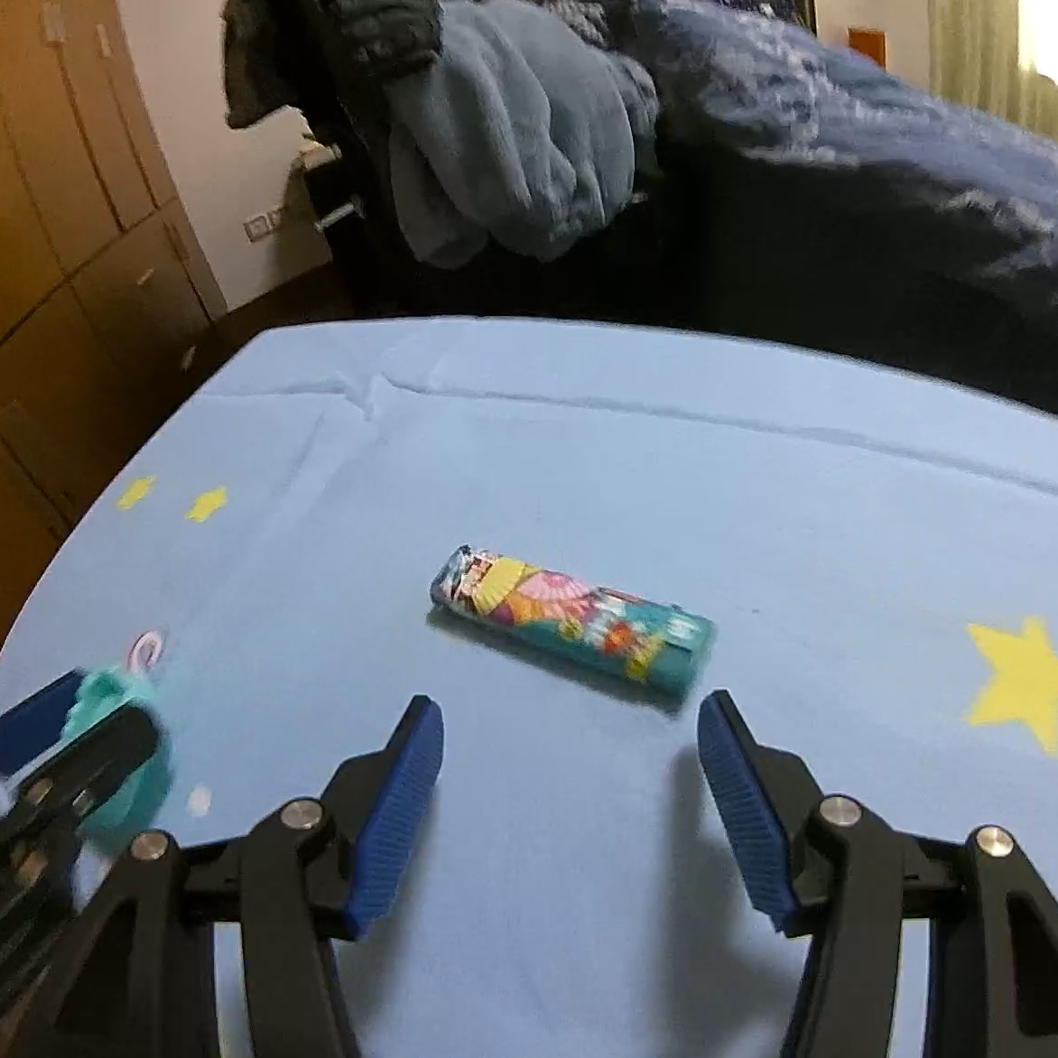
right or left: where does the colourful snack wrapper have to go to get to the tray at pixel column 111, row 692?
left
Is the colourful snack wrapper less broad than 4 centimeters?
yes
